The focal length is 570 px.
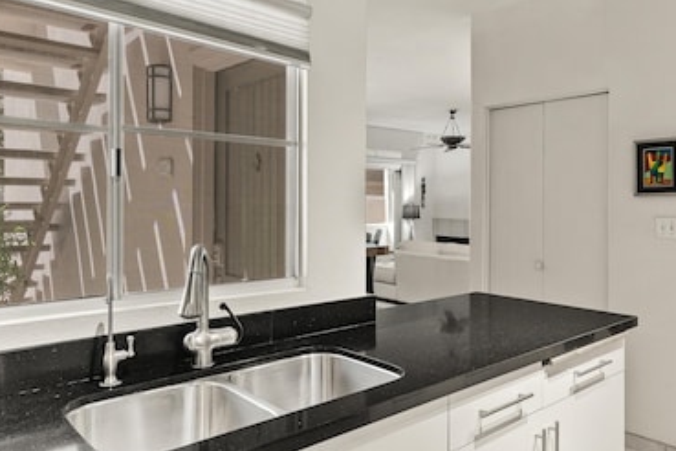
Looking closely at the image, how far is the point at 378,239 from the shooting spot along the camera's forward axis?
968 centimetres

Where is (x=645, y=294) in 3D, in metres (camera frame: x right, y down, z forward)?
(1.71, 0.38, 2.99)

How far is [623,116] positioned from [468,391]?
230 centimetres

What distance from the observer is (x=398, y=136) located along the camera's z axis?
978 centimetres

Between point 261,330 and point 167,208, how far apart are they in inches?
34.0

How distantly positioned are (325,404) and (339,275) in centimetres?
93

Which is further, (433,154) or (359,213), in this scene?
(433,154)

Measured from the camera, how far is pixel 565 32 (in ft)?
11.1

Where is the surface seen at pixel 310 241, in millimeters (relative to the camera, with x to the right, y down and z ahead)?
(-93, 58, 2045)

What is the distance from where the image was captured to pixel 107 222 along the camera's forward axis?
5.45 ft

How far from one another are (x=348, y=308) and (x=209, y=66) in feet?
3.56

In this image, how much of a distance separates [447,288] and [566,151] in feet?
9.19

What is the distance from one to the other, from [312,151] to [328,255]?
385mm

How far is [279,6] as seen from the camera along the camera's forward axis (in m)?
1.94

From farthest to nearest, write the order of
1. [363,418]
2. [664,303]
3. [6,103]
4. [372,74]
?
[372,74], [664,303], [6,103], [363,418]

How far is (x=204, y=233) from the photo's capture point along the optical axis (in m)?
2.73

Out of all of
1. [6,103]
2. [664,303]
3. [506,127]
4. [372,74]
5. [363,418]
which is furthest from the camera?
[372,74]

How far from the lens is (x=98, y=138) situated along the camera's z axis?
2119mm

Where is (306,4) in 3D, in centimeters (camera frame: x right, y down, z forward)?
(-10, -77, 201)

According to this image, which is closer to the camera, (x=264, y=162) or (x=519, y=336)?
(x=519, y=336)

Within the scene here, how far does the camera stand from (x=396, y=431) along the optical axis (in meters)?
1.31

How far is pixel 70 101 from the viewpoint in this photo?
2.26 m

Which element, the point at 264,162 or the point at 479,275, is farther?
the point at 479,275
